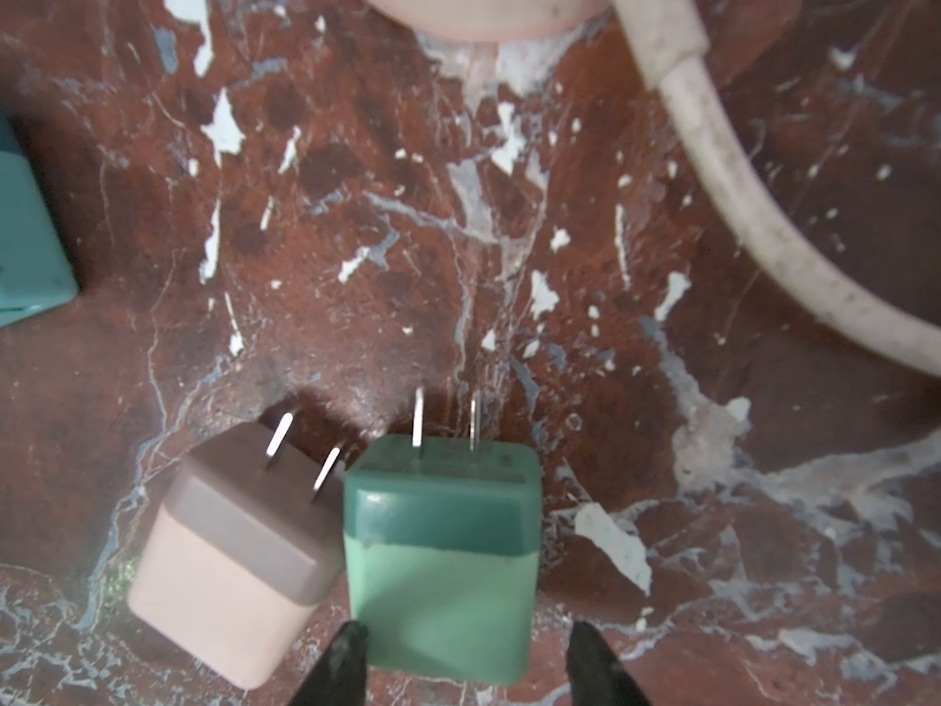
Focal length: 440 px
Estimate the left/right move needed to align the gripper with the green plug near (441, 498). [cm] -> Left: 0.3 centimetres.
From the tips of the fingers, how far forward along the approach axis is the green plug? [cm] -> 0.7 centimetres.
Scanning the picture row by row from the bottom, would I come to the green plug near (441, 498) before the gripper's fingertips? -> No.
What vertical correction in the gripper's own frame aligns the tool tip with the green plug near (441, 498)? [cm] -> Up: 3.1 centimetres.
